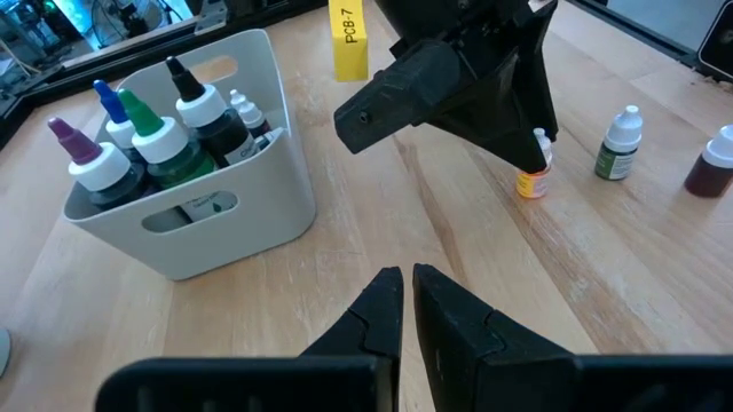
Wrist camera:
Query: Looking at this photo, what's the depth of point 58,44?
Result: 379.4 centimetres
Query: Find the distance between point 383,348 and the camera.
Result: 6.1 centimetres
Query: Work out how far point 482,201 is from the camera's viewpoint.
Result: 25.3 centimetres
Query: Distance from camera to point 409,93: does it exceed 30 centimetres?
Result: no
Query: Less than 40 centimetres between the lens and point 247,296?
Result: yes
